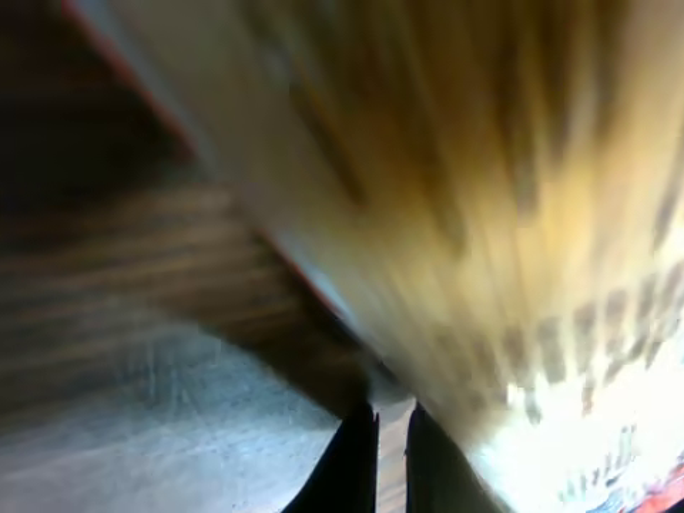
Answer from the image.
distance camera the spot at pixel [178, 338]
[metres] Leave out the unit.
0.062
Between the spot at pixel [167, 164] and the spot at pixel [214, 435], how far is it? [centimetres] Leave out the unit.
5.0
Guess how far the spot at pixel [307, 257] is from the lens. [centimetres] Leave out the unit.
6.1
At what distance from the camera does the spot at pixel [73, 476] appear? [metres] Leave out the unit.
0.072
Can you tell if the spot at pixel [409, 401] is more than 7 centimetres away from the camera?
yes
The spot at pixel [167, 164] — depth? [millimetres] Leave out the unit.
47
